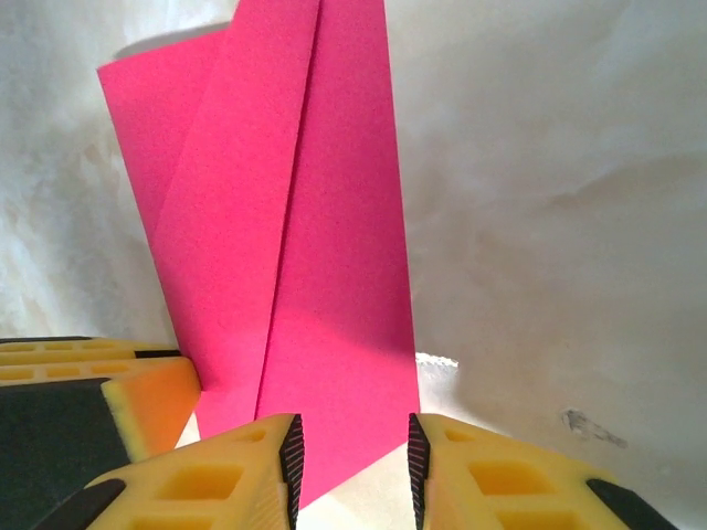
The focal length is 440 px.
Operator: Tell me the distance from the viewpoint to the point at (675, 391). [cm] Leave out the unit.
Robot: 7.4
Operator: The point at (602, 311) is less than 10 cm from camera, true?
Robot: Yes.
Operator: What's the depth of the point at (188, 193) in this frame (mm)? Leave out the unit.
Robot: 128
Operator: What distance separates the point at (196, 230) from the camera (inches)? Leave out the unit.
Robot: 5.1
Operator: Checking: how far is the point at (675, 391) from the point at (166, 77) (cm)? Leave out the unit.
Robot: 14.0
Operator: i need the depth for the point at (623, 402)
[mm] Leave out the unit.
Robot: 80
